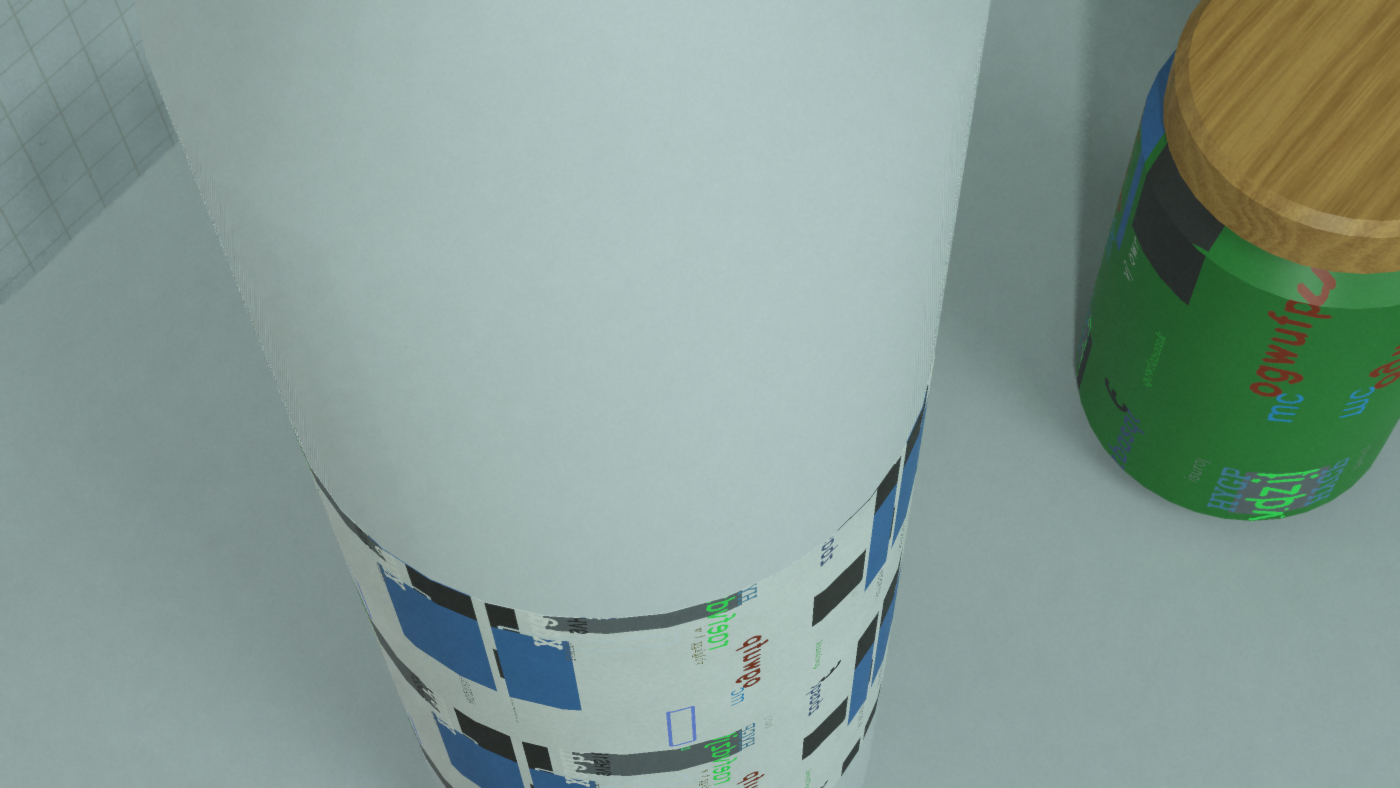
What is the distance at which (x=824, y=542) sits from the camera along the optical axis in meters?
0.271

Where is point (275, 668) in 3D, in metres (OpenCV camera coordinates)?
(-0.085, 0.055, 0.429)

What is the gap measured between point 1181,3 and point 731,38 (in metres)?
0.342

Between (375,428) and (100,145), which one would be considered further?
(100,145)

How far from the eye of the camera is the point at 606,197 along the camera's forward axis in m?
0.193

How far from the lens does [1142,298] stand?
39.5 centimetres

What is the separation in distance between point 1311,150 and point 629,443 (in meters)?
0.173

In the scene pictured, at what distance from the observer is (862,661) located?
1.090 ft

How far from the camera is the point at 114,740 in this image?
0.423 metres

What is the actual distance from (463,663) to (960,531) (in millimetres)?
172

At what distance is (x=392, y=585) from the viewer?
28.3 centimetres

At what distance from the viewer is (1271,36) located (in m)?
0.363

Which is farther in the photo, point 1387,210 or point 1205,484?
point 1205,484

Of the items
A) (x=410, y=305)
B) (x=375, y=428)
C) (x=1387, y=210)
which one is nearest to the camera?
(x=410, y=305)

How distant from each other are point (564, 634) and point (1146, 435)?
0.612 ft

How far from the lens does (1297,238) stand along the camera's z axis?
0.351 m

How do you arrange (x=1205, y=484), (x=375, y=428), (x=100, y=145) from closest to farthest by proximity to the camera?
(x=375, y=428) < (x=1205, y=484) < (x=100, y=145)

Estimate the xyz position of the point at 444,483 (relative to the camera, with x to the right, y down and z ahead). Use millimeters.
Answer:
(-29, 10, 239)

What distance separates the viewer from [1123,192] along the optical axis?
39.7 centimetres

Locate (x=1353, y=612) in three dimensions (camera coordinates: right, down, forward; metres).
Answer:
(0.132, 0.044, 0.431)

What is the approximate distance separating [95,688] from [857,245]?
0.266 m

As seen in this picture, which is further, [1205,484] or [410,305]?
[1205,484]
